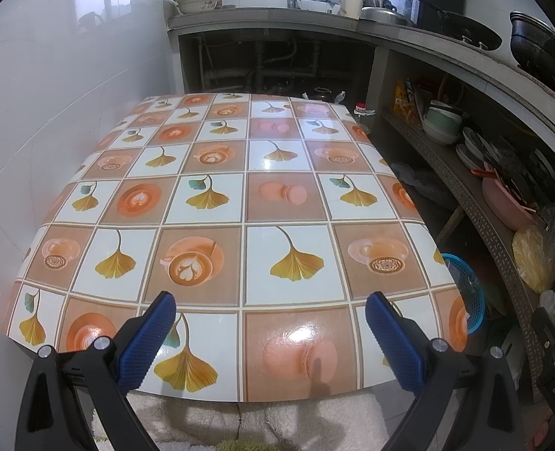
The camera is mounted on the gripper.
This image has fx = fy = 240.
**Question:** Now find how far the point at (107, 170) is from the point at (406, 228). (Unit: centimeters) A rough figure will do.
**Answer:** 47 centimeters.

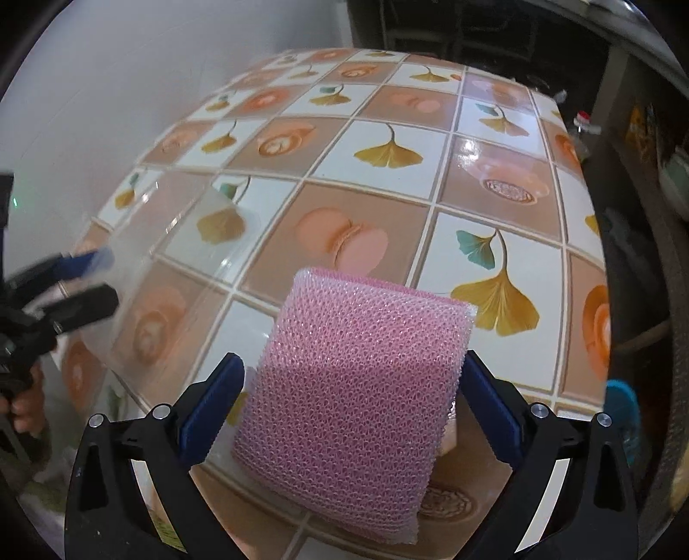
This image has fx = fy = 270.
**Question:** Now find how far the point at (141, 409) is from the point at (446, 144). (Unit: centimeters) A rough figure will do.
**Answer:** 30 centimeters.

